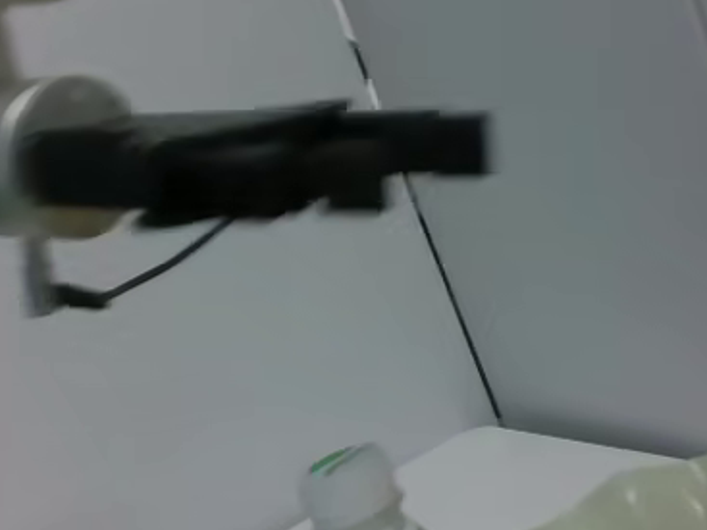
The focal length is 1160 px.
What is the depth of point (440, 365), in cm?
97.9
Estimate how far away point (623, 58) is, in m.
0.670
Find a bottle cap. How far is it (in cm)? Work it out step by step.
Pixel: (349, 486)
Opposite edges: (303, 506), (392, 468)
Span in the image = sqrt((392 - 303)^2 + (506 - 468)^2) = 97 px
Physical span ≈ 3.2 cm
Depth = focal length * physical span / span in the image = 1160 * 3.2 / 97 = 38.3 cm
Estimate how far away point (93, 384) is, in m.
0.869
